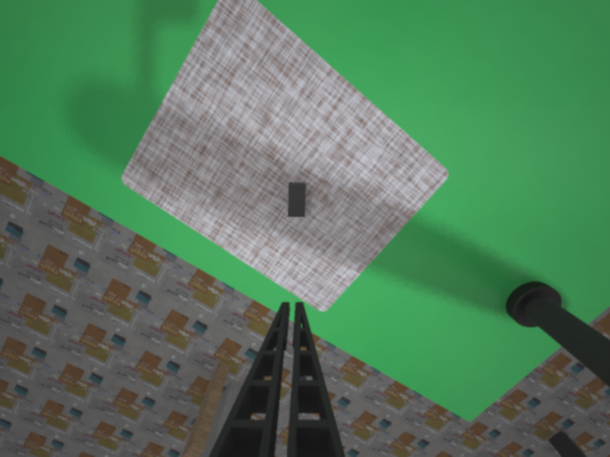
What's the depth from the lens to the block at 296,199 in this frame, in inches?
17.2 inches
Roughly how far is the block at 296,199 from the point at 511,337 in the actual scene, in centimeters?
52.4 centimeters
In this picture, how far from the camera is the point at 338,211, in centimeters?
46.9 centimeters
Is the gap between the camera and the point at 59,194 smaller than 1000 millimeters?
no
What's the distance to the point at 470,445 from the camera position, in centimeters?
202.5 centimeters
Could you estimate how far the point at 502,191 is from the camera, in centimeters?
46.4 centimeters
